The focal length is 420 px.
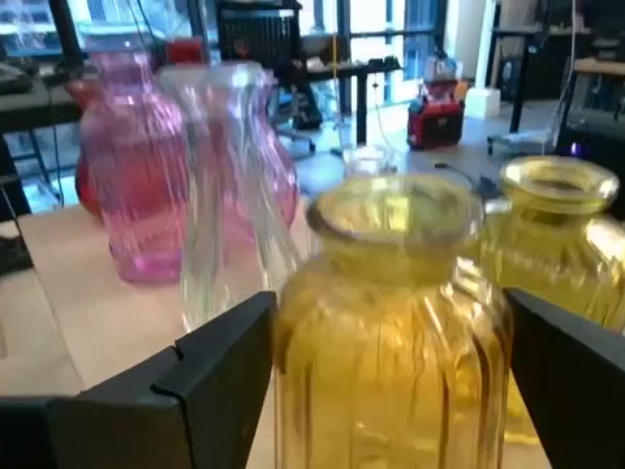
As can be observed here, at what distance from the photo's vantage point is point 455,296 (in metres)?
0.084

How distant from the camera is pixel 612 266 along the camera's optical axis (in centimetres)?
12.5

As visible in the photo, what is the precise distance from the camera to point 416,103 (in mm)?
3497

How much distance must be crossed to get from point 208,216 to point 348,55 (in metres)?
3.106

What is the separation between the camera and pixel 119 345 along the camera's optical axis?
0.216 m

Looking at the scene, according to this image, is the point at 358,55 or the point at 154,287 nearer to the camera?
the point at 154,287

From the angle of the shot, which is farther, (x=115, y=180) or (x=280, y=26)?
(x=280, y=26)

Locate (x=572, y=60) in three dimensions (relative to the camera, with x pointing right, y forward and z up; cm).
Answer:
(154.6, 237.3, 103.7)

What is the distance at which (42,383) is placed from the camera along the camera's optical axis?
396 millimetres

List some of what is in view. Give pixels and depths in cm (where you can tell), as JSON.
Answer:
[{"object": "pink vase", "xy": [133, 183], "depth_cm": 23.9}, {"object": "clear vase", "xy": [231, 196]}]

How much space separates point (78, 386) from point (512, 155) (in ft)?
11.813

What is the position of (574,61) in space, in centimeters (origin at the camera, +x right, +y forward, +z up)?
(151.4, 230.0, 99.8)

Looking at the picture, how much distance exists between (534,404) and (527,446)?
82 millimetres

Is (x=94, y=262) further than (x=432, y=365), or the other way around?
(x=94, y=262)

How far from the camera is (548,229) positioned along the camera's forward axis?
0.128 meters

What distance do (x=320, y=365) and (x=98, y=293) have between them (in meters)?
0.213

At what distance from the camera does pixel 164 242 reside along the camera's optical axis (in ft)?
0.833

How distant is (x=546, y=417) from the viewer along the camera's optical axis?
0.080m
